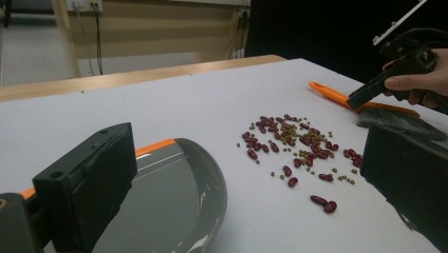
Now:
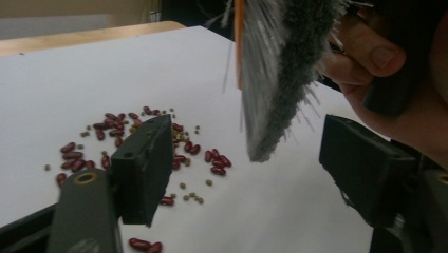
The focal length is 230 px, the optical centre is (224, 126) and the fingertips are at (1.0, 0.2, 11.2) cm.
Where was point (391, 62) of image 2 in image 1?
out of view
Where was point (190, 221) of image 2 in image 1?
[349, 194]
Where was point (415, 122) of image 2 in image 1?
out of view
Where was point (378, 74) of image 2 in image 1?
out of view
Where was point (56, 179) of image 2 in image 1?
[247, 153]
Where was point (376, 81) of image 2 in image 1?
out of view
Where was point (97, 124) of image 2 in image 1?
[258, 122]
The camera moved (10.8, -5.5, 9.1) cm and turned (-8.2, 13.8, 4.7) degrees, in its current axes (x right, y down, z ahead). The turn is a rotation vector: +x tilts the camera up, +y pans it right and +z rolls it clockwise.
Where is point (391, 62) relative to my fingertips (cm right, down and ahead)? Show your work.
Same point in image 1: out of view, so can't triangulate
Depth: about 12.0 cm
Right of the camera = (x - centre x) * depth / focal length = (391 - 224) * 12.0 / 230 = 8.7 cm
Down from the camera = (y - centre y) * depth / focal length = (62 - 126) * 12.0 / 230 = -3.3 cm
From the fingertips = (right, down, depth) - fingertips = (8.7, -3.3, 12.0) - (1.0, 0.2, 11.2) = (7.7, -3.5, 0.8) cm
Between the fingers? no
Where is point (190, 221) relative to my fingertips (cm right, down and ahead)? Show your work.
Same point in image 1: (349, 194)
Lens distortion: small
Corrected for the turn = (349, 194) rotated by (8.2, -13.8, -4.7) degrees = (285, 148)
Disparity in x = 285 - 190 = 95 px
Pixels from centre = 285 - 224 = 61 px
Depth = (focal length * move right - pixels from centre * move ahead) / disparity = (230 * 10.8 - 61 * 9.1) / 95 = (2484 - 555.1) / 95 = 1928.9 / 95 = 20.3 cm
Right of the camera = (x - centre x) * depth / focal length = (190 - 224) * 20.3 / 230 = -3.0 cm
Down from the camera = (y - centre y) * depth / focal length = (221 - 126) * 20.3 / 230 = 8.4 cm
From the fingertips = (right, down, depth) - fingertips = (-3.0, 8.4, 20.3) - (1.0, 0.2, 11.2) = (-4.0, 8.2, 9.1) cm
Between the fingers? no
